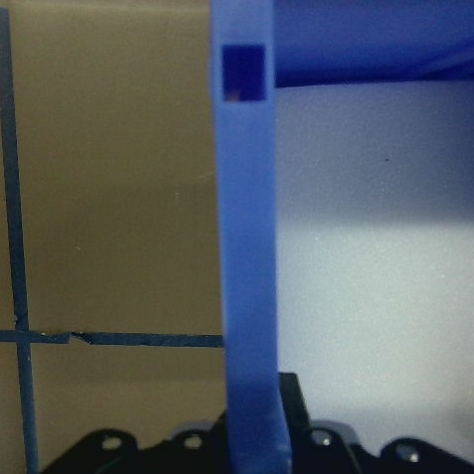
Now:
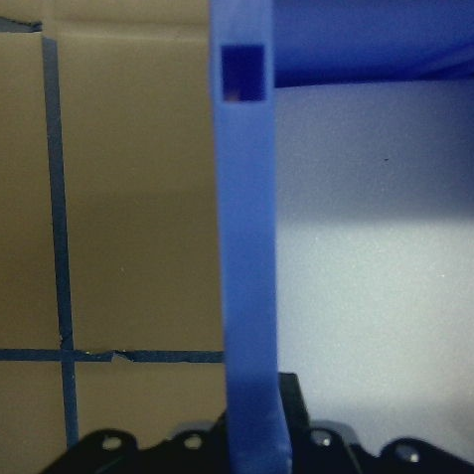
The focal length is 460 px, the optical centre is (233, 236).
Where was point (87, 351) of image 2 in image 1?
[43, 332]
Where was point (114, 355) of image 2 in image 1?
[71, 337]
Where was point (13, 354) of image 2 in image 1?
out of view
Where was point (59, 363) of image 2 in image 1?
[14, 344]
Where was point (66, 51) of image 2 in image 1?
[18, 19]
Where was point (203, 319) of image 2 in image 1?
[162, 301]
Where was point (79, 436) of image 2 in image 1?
[36, 420]
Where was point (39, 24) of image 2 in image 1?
out of view
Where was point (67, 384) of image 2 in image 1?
[22, 365]
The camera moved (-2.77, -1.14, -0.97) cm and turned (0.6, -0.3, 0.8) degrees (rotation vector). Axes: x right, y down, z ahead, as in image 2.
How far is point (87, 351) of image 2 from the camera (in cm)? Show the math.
In image 1: (43, 332)
Lens distortion: small
With the camera's turn undone = (43, 332) rotated by (-0.6, 0.3, -0.8) degrees = (47, 339)
Disparity in x = 47 - 87 = -40 px
Pixels from centre = 47 - 233 = -186 px
Depth = (focal length · move right - pixels from centre · move ahead) / disparity = (460 · (-2.77) - (-186) · (-0.97)) / (-40) = (-1274.2 - 180.42) / (-40) = -1454.62 / (-40) = 36.4 cm
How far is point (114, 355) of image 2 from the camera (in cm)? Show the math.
In image 1: (71, 337)
Lens distortion: small
With the camera's turn undone = (71, 337) rotated by (-0.6, 0.3, -0.8) degrees = (75, 344)
Disparity in x = 75 - 114 = -39 px
Pixels from centre = 75 - 233 = -158 px
Depth = (focal length · move right - pixels from centre · move ahead) / disparity = (460 · (-2.77) - (-158) · (-0.97)) / (-39) = (-1274.2 - 153.26) / (-39) = -1427.46 / (-39) = 36.6 cm
